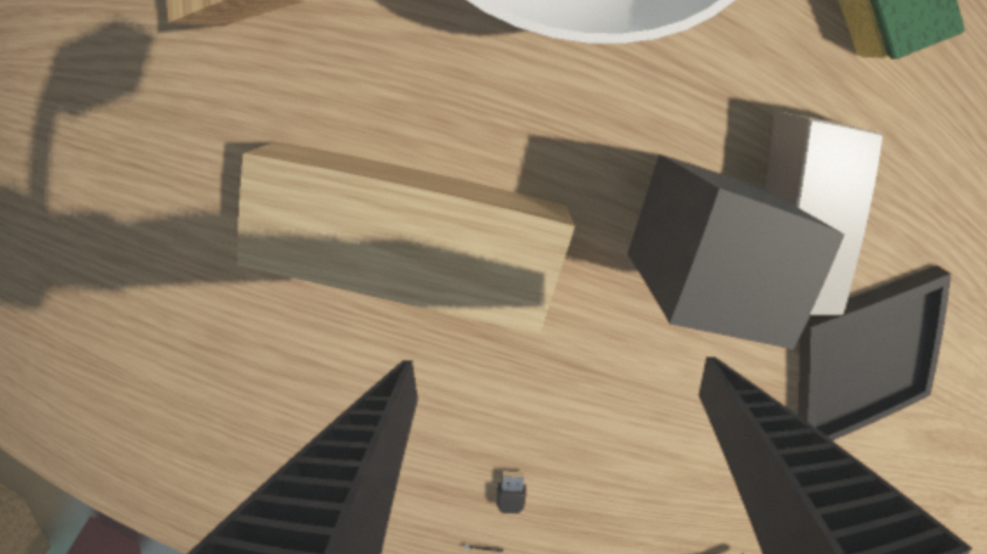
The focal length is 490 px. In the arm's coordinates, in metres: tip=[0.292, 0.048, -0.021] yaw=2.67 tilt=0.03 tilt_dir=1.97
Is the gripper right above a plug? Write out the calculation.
Plug: pixel (510, 493)
Going straight down, the gripper lands at: (548, 298)
Error right in the picture ≈ -0.017 m
Error up in the picture ≈ -0.132 m
Picture right, in the arm's axes = (cos(yaw), sin(yaw)) = (cos(2.67), sin(2.67)) = (-0.891, 0.454)
Picture up, in the arm's axes = (-sin(yaw), cos(yaw)) = (-0.454, -0.891)
Move = error right · picture right + error up · picture up = -0.017 · (-0.891, 0.454) + (-0.132) · (-0.454, -0.891) = (0.075, 0.110) m
New position = tip + move = (0.292, 0.048) + (0.075, 0.110) = (0.367, 0.158) m
Length of the move = √(0.075² + 0.110²) = 0.133 m
Lined up (within 0.02 m)? 0.133 ≥ 0.02, so no
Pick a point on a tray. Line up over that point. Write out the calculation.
Tray: pixel (872, 353)
Going straight down, the gripper lands at: (548, 298)
Error right in the picture ≈ 0.198 m
Error up in the picture ≈ -0.052 m
Picture right, in the arm's axes = (cos(yaw), sin(yaw)) = (cos(2.67), sin(2.67)) = (-0.891, 0.454)
Picture up, in the arm's axes = (-sin(yaw), cos(yaw)) = (-0.454, -0.891)
Move = error right · picture right + error up · picture up = 0.198 · (-0.891, 0.454) + (-0.052) · (-0.454, -0.891) = (-0.153, 0.136) m
New position = tip + move = (0.292, 0.048) + (-0.153, 0.136) = (0.139, 0.184) m
Length of the move = √((-0.153)² + 0.136²) = 0.205 m
Lined up before the move (within 0.02 m)? 0.205 ≥ 0.02, so no
